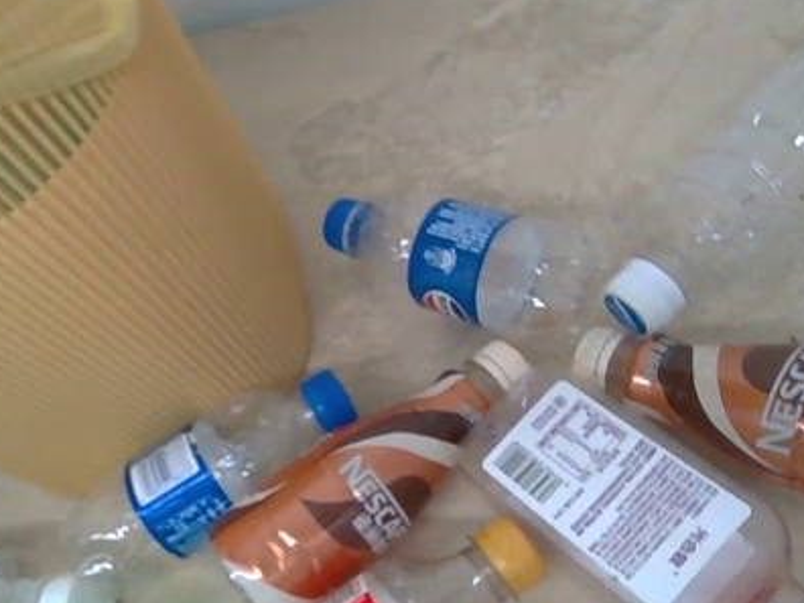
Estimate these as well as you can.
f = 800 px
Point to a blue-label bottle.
[476, 269]
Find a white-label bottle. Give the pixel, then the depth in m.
[624, 510], 0.309 m
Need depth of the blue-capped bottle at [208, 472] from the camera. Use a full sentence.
The blue-capped bottle at [208, 472] lies at roughly 0.375 m from the camera.
